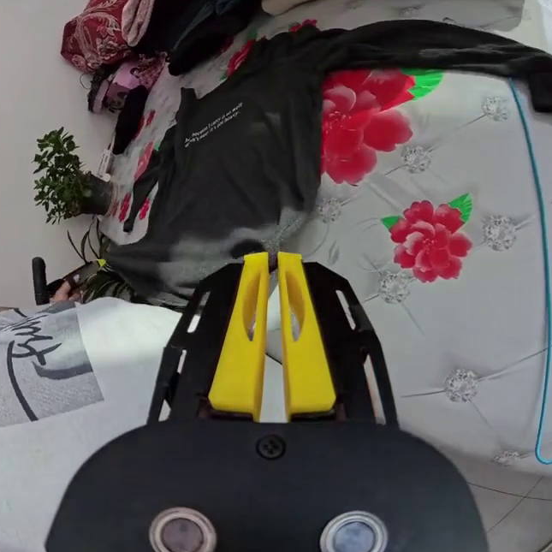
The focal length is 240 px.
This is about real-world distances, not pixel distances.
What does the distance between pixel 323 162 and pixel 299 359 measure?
0.265 meters

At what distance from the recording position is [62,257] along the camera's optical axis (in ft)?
3.488

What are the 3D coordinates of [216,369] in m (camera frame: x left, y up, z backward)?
(0.018, -0.028, -0.069)

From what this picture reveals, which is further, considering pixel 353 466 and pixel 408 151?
pixel 408 151

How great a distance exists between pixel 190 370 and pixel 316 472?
45 millimetres

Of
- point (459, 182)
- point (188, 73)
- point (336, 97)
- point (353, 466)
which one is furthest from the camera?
point (188, 73)

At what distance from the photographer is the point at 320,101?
0.271 metres

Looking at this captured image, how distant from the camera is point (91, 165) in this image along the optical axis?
1.044 meters

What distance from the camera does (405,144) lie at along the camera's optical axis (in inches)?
8.22

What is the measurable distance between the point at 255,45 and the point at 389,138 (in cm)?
39.5

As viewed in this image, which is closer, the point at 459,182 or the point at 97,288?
the point at 459,182

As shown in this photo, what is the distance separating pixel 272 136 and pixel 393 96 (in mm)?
176

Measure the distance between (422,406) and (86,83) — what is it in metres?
1.815

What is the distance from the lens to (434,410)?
0.178m

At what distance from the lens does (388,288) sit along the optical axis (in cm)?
21.9

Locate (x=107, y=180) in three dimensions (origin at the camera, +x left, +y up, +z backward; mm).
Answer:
(944, 527, -1076)

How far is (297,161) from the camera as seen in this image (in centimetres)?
28.3

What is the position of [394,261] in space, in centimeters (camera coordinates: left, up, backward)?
(-11.5, 1.3, -21.7)

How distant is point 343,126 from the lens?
10.06 inches

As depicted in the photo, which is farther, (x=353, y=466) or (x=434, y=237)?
(x=434, y=237)

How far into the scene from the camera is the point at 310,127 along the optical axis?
11.00 inches

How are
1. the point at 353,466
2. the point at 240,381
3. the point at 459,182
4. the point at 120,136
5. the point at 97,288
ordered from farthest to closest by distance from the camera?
the point at 97,288 > the point at 120,136 > the point at 459,182 > the point at 240,381 > the point at 353,466
